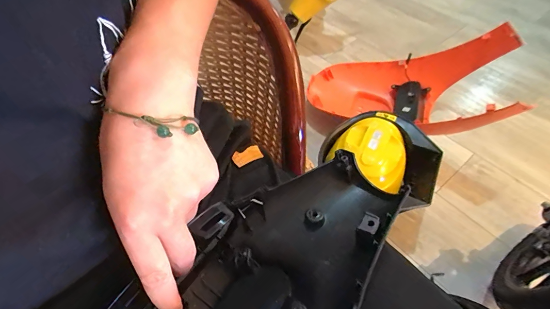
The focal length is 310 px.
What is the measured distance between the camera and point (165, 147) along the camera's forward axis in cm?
20.8

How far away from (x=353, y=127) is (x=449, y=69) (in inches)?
19.13

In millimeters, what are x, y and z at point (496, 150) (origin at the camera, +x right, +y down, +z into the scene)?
(642, -11, 897)

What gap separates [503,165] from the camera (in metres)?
0.872

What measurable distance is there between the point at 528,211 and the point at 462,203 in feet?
0.485

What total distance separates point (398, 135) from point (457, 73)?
1.390 ft

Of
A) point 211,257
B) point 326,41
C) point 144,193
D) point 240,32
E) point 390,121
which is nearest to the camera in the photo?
point 144,193

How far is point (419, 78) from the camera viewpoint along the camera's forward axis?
45.35 inches

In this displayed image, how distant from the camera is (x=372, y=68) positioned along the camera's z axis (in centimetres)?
104.3

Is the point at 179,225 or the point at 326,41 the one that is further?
the point at 326,41

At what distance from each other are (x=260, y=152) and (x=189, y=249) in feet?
0.615

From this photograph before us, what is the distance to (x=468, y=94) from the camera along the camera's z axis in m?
1.085

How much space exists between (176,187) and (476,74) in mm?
1234

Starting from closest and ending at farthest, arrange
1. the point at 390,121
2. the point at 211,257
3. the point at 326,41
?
the point at 211,257
the point at 390,121
the point at 326,41

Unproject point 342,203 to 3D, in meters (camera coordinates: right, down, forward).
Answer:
(0.065, 0.047, 0.296)

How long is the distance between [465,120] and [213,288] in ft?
2.510

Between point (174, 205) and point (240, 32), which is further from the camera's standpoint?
point (240, 32)

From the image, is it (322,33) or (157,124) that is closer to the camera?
(157,124)

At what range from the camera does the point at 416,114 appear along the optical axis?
0.954 meters

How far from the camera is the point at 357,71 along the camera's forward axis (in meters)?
1.065

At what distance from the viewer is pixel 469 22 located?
1.314 metres

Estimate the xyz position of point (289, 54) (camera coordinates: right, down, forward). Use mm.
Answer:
(19, -135, 417)

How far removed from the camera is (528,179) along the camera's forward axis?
0.852 metres
